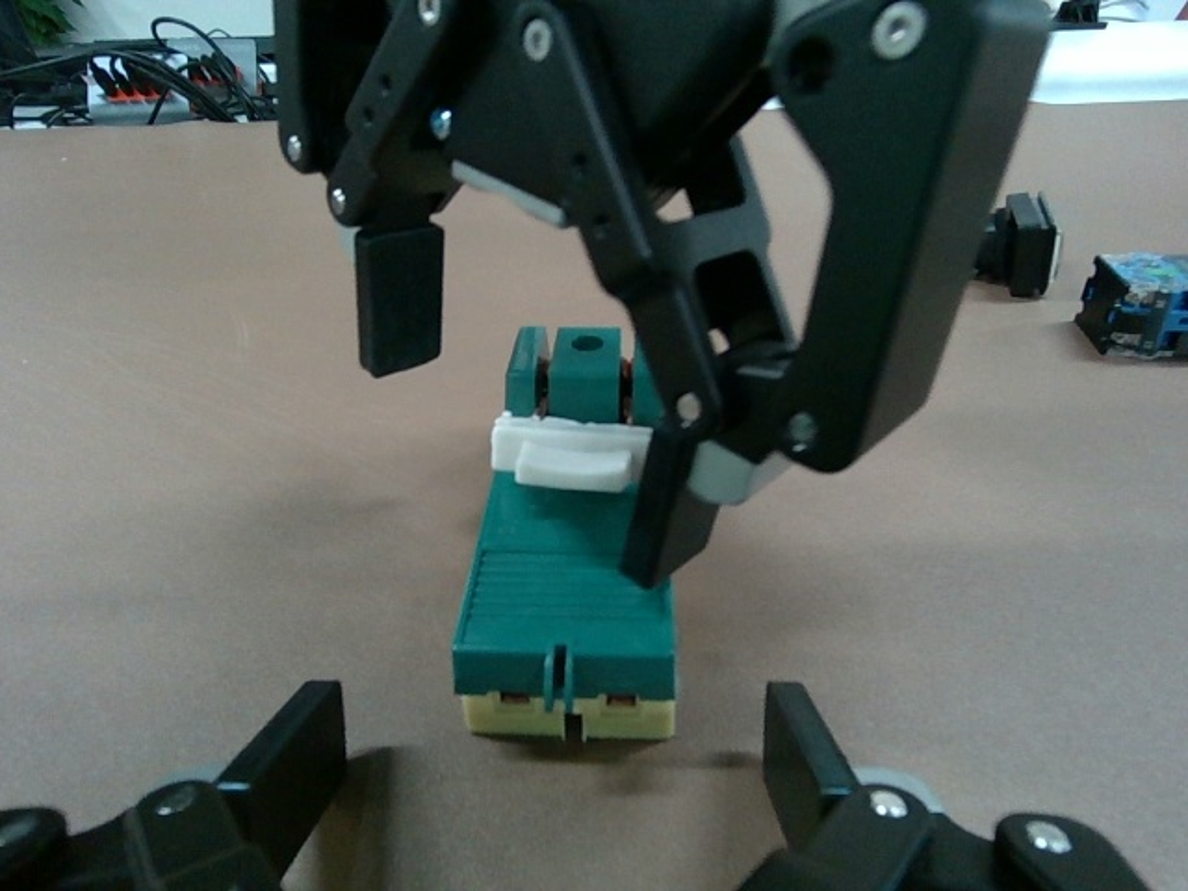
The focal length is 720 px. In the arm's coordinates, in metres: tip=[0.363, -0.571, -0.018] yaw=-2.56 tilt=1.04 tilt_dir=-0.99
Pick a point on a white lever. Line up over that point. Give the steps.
White lever: pixel (565, 455)
Going straight down, the gripper lands at: (554, 725)
Error right in the picture: about 0.004 m
Error up in the picture: about 0.026 m
Picture right, in the arm's axes = (cos(yaw), sin(yaw)) = (cos(-2.56), sin(-2.56)) = (-0.836, -0.549)
Picture up, in the arm's axes = (-sin(yaw), cos(yaw)) = (0.549, -0.836)
Move = error right * picture right + error up * picture up = 0.004 * (-0.836, -0.549) + 0.026 * (0.549, -0.836) = (0.011, -0.024) m
Goal = tip + move = (0.363, -0.571) + (0.011, -0.024) = (0.374, -0.595) m
Distance to move = sqrt(0.011^2 + (-0.024)^2) = 0.026 m
Lined up before the move (within 0.02 m)? 0.026 >= 0.02, so no
